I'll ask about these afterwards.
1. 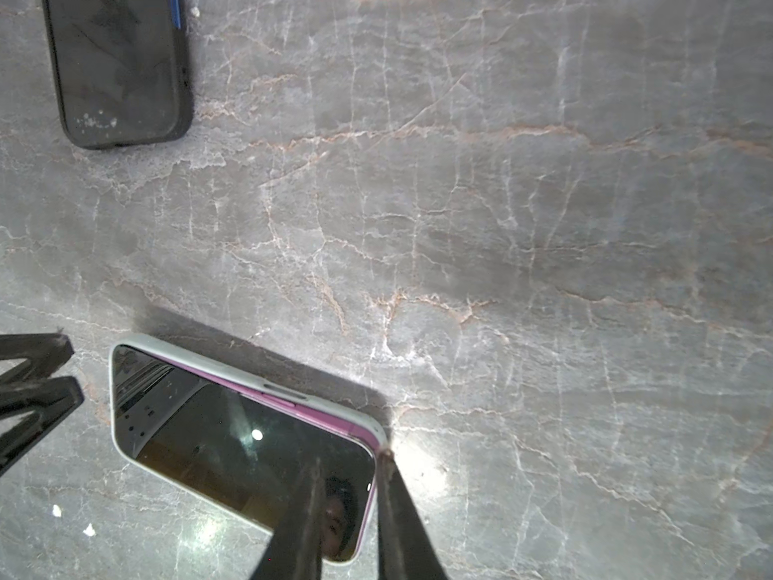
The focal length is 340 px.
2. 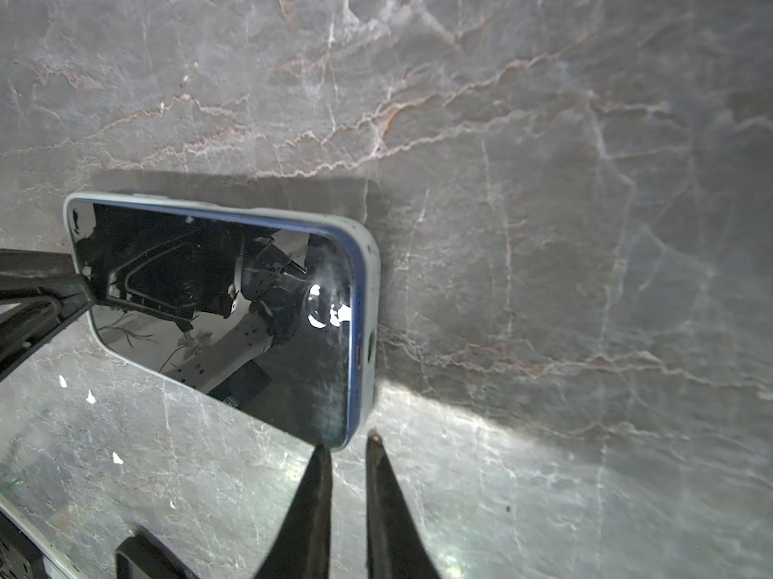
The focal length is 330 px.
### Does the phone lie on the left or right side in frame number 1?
left

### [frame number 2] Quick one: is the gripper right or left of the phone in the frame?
right

